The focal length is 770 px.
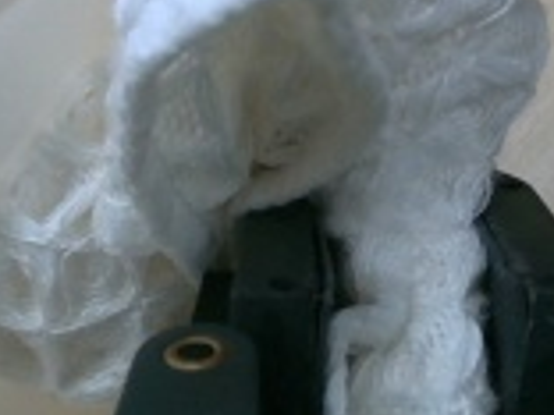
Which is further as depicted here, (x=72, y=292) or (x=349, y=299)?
(x=72, y=292)

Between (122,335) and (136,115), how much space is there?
45 millimetres

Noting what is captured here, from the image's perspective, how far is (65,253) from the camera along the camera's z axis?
106 mm

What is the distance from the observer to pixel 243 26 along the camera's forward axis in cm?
7.8

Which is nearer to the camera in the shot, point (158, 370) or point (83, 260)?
point (158, 370)

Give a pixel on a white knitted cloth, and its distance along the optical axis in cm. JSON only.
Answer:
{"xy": [335, 30], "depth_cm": 7.6}

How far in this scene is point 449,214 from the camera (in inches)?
3.44

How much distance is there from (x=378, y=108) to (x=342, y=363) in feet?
0.090

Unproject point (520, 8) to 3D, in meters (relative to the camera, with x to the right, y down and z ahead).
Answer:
(0.028, -0.023, 0.086)

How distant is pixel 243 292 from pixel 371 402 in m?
0.017

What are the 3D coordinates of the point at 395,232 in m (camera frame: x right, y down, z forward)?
(0.014, 0.003, 0.087)

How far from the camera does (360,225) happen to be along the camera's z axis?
0.088m

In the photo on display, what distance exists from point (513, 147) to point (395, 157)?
5.68 inches

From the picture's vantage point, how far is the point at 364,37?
77 mm

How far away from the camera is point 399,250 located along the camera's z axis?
0.086 metres

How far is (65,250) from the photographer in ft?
0.347

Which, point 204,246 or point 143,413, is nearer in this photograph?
point 143,413

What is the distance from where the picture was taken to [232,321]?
78 millimetres
